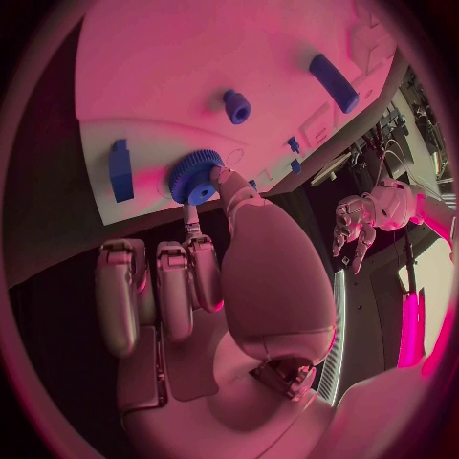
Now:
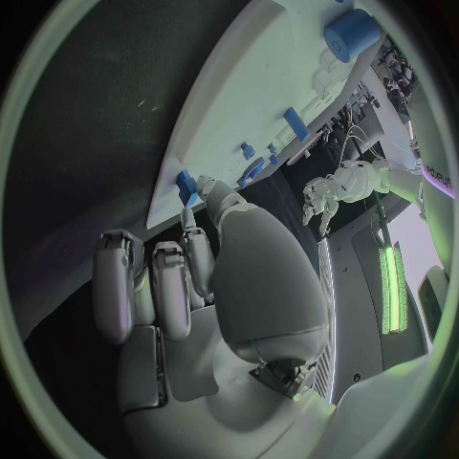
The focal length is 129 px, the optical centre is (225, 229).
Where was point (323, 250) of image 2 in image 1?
[339, 281]
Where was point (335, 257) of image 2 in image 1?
[350, 292]
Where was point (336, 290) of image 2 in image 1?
[347, 326]
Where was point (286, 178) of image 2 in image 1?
[308, 198]
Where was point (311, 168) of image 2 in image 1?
[335, 192]
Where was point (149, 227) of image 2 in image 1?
[110, 214]
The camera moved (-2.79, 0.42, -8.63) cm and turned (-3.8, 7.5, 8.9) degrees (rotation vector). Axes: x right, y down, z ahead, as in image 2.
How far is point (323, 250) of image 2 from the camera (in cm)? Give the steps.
Match in image 1: (339, 281)
Lens distortion: too large to triangulate
Depth ~ 229.3 cm
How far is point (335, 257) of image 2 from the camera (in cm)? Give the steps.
Match in image 1: (350, 292)
Lens distortion: too large to triangulate
Depth ~ 185.8 cm
